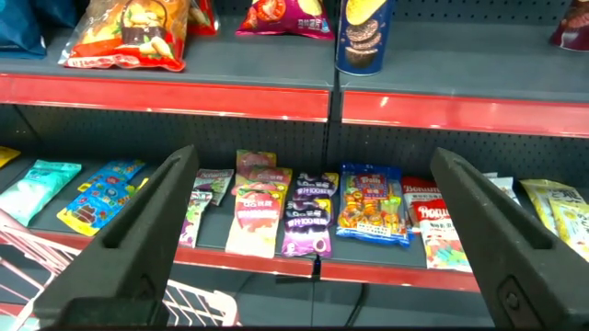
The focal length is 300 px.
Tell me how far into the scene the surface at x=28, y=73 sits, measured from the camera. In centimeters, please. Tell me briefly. The estimated depth of the surface at x=28, y=73 from the camera is 41.6cm.
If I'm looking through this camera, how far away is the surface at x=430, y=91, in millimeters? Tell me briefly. The surface at x=430, y=91 lies at roughly 355mm from the camera.
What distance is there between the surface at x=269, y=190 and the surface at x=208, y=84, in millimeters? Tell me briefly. As the crow flies, the surface at x=269, y=190 to the surface at x=208, y=84 is 396mm.
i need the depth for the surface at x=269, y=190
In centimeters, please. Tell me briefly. The surface at x=269, y=190 has a depth from the camera of 74.0cm.
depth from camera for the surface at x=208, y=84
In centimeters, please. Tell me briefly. The surface at x=208, y=84 is at a depth of 38.2cm.
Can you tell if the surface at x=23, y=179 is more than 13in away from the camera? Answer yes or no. Yes
